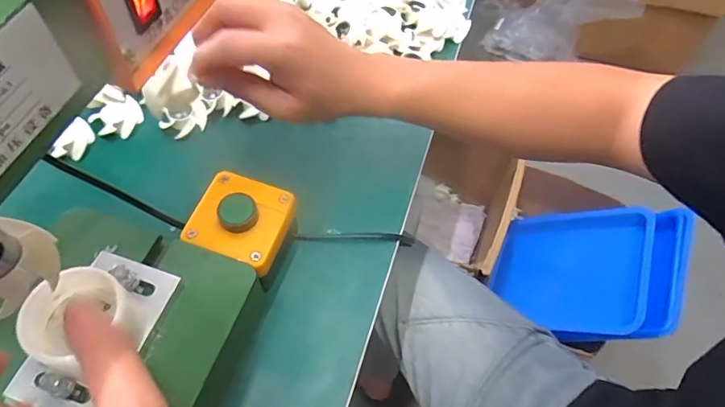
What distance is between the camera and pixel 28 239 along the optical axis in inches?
8.84

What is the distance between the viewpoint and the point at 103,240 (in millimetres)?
343

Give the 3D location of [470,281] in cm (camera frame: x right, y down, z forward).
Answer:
(13.7, 9.9, 62.2)

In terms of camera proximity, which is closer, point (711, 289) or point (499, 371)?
point (499, 371)

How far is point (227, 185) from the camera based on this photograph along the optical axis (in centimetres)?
38.2

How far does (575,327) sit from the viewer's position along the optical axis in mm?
837

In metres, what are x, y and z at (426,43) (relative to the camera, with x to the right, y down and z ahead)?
(0.070, -0.175, 0.536)

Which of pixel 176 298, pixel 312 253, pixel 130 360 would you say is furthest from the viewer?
pixel 312 253

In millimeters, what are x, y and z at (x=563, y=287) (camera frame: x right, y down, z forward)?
(368, 154, 902)

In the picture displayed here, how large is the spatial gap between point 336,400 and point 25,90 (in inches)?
11.68

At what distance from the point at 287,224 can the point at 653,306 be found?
0.669 metres

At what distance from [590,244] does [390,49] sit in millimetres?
624

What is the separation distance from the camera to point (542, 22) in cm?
147.4

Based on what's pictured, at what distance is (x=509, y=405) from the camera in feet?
1.635

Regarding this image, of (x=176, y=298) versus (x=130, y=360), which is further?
(x=176, y=298)

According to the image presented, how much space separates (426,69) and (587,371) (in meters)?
0.385

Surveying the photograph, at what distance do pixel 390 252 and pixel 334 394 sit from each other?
121mm

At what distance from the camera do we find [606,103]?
1.171 ft

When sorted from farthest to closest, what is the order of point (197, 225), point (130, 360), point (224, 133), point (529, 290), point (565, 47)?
1. point (565, 47)
2. point (529, 290)
3. point (224, 133)
4. point (197, 225)
5. point (130, 360)

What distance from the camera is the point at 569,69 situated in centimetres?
37.9

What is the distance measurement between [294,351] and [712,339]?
67.5cm

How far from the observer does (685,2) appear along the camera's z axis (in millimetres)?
1336

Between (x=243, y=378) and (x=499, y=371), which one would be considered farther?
(x=499, y=371)
